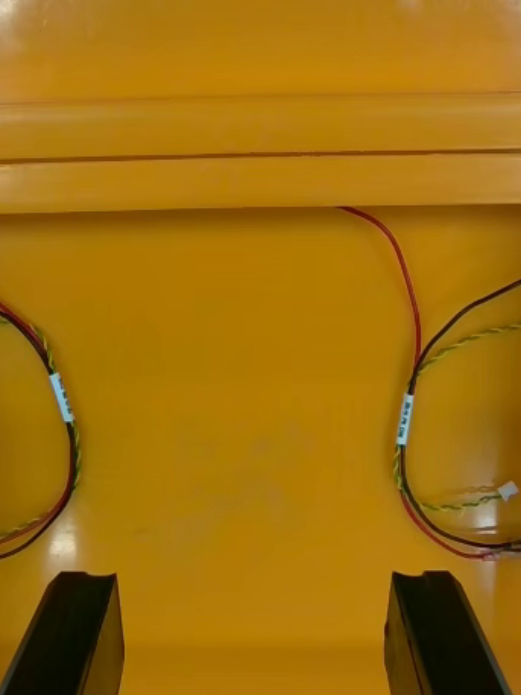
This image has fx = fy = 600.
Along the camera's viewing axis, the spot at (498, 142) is 174 millimeters out.
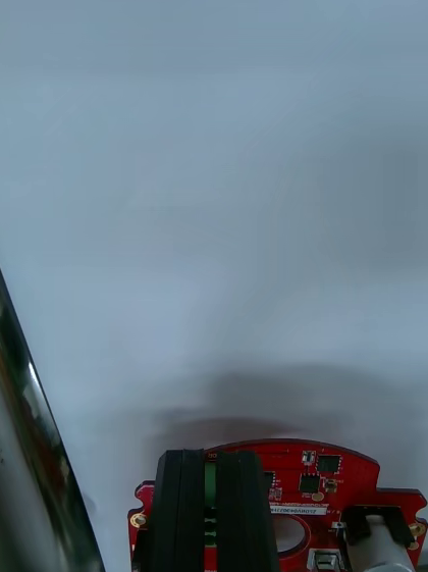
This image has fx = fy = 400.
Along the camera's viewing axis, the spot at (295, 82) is 91 millimeters out.
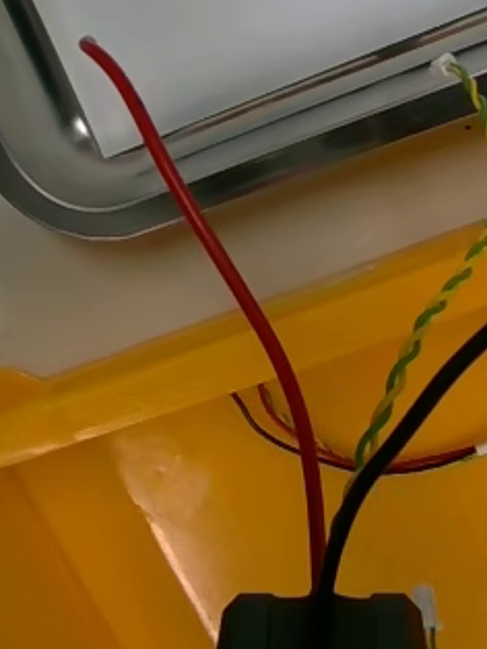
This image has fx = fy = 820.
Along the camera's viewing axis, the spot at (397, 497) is 311 millimeters out.
